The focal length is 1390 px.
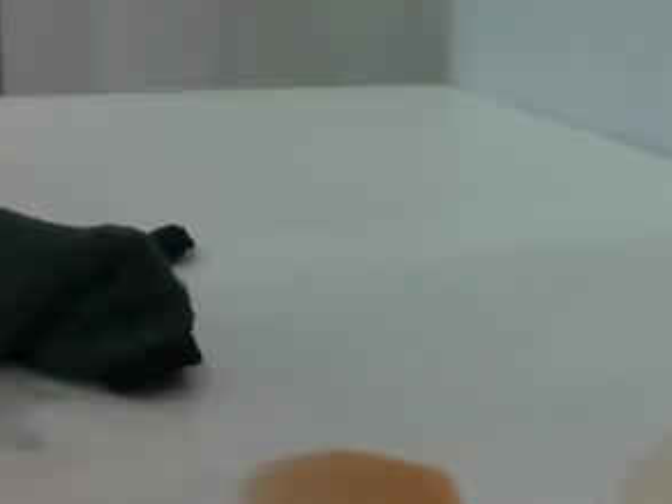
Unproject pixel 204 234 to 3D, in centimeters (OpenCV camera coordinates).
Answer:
(-4.9, -0.7, 53.0)

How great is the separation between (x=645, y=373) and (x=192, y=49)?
1101 millimetres

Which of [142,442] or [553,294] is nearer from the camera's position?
[142,442]

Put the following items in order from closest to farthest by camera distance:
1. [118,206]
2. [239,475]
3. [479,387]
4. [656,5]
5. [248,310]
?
[239,475], [479,387], [248,310], [118,206], [656,5]

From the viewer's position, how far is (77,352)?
0.375 meters

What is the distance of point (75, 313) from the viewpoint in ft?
1.238

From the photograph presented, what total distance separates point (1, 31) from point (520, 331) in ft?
4.885

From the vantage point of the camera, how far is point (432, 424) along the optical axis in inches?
14.47

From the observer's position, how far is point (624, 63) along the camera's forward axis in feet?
2.366

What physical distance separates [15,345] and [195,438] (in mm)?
58

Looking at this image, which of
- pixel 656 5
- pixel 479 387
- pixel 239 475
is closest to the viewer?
pixel 239 475

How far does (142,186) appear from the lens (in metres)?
0.592

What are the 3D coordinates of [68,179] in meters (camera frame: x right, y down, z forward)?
(-0.109, -0.030, 0.593)

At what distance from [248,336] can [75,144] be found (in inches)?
10.00

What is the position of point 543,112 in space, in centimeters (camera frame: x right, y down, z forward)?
(11.7, -7.9, 78.3)

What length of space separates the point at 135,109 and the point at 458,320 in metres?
0.327

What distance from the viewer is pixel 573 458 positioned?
35.0cm

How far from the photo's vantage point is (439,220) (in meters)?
0.565

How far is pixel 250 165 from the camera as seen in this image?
2.090 feet

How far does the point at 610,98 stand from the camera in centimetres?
73.5

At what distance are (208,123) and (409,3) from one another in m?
0.494

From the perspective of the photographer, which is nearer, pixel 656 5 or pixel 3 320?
pixel 3 320

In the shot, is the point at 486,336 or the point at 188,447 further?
the point at 486,336
